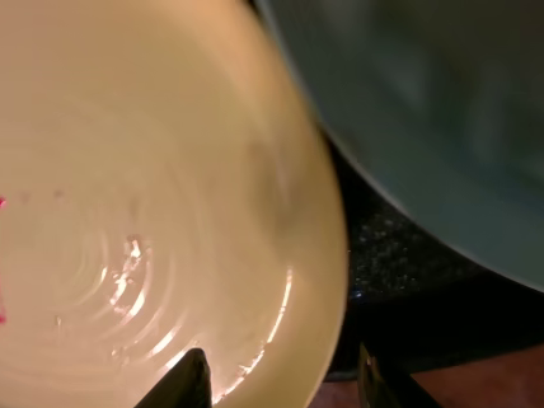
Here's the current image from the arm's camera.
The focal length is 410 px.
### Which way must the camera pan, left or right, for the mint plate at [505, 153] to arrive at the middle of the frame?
Right

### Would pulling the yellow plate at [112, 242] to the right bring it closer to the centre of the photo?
Yes

